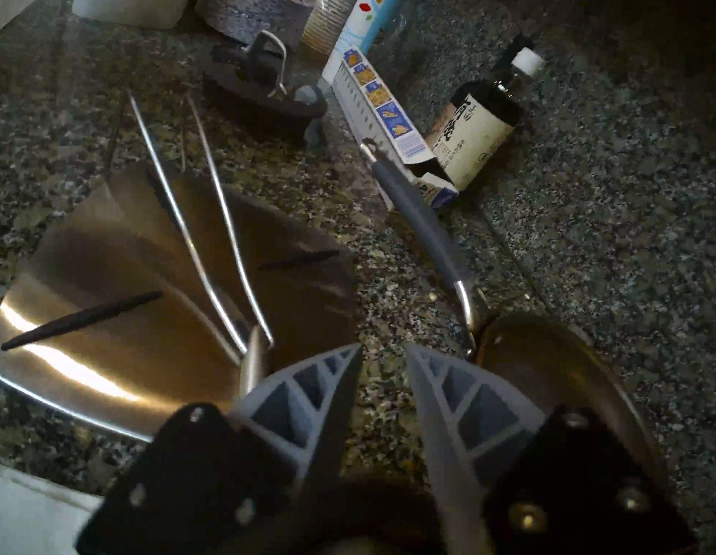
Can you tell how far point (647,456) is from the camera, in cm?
24.3 centimeters

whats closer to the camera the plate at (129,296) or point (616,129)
the plate at (129,296)

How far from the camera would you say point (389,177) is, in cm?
28.3 centimeters

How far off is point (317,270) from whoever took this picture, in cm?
24.7 centimeters

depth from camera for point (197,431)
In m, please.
0.072 meters

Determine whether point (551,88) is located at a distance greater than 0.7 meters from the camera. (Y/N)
N

